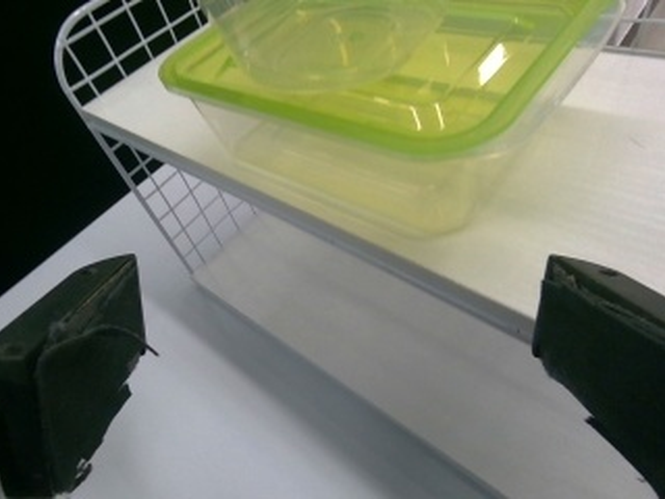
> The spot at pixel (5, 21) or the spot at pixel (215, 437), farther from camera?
The spot at pixel (5, 21)
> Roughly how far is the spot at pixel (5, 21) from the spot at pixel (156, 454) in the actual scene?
0.968m
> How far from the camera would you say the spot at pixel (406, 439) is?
0.315m
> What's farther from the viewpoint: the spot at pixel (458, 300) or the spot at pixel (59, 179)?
The spot at pixel (59, 179)
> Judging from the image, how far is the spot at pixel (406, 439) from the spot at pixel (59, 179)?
1.071m
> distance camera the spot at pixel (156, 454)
0.341m
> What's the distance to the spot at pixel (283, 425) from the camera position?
0.338m
